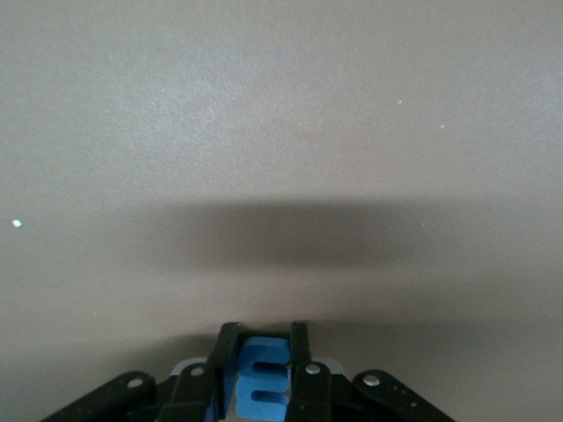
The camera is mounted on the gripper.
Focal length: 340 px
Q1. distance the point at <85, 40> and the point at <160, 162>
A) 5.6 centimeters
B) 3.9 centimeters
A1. A

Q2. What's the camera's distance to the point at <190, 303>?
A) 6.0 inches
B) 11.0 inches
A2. A

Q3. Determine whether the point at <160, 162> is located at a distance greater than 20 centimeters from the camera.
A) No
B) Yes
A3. A

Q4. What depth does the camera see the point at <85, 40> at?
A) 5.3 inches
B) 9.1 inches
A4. A

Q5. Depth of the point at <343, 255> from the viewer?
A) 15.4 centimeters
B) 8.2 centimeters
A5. A

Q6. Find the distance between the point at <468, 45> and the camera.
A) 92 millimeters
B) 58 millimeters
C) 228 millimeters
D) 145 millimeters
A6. D

